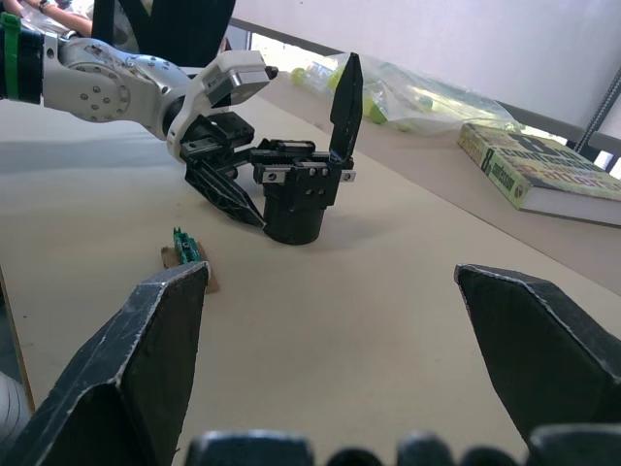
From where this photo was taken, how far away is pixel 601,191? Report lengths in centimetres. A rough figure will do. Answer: 44cm
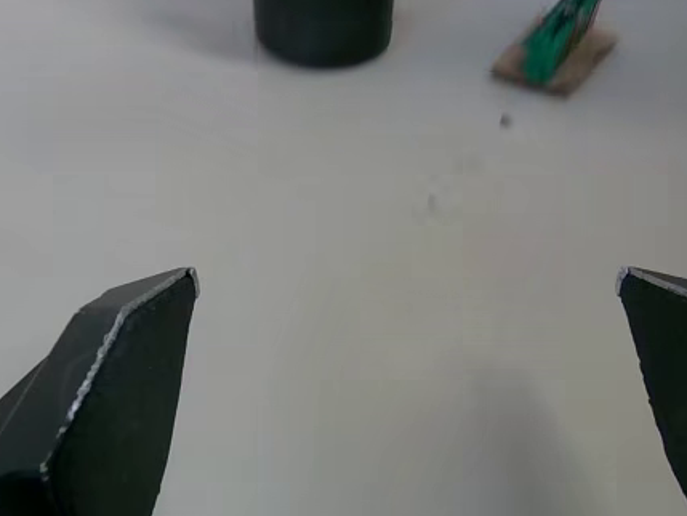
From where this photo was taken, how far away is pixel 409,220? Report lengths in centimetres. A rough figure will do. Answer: 17cm
